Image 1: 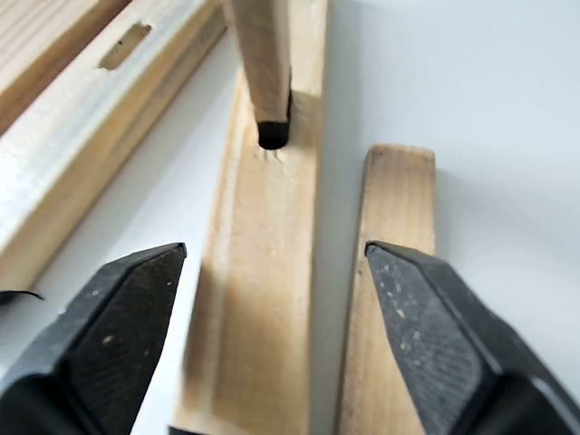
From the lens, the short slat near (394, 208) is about 11.0 centimeters away.
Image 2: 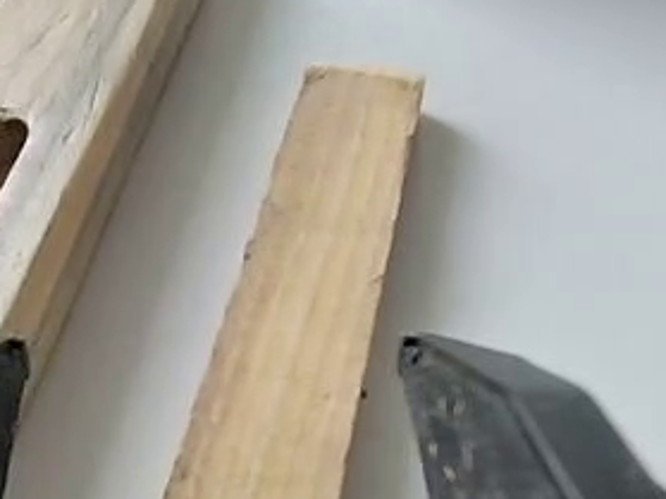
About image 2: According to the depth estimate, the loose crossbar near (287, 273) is 12.1 centimeters from the camera.
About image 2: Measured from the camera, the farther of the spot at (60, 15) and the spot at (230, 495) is the spot at (60, 15).
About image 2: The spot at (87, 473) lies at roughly 10.9 centimeters from the camera.
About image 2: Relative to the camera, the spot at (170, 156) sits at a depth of 15.2 centimeters.
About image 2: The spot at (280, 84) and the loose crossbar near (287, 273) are 6.1 centimeters apart.
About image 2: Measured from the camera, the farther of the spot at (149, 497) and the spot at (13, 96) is the spot at (13, 96).
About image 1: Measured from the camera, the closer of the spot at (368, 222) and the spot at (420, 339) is the spot at (420, 339).
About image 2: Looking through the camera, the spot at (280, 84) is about 16.6 centimeters away.
